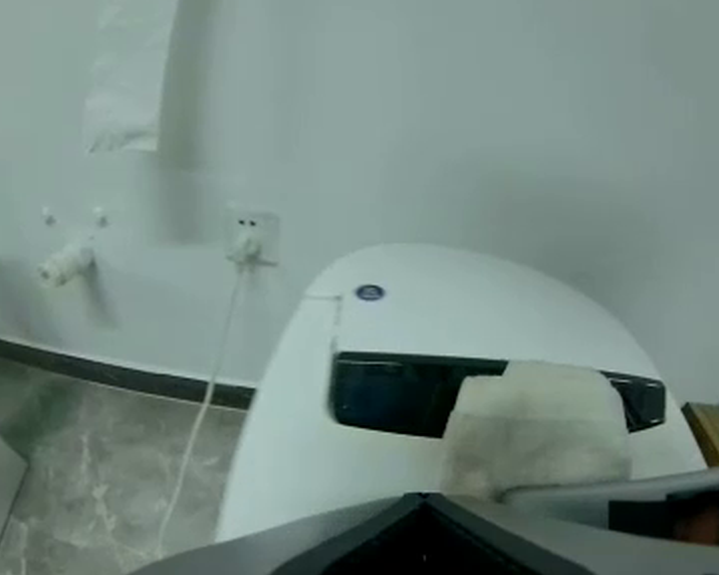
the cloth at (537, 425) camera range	10.0cm
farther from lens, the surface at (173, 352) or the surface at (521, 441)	The surface at (173, 352)
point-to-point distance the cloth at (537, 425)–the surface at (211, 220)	48.2cm
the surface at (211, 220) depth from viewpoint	45.1cm
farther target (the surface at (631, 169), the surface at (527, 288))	The surface at (631, 169)
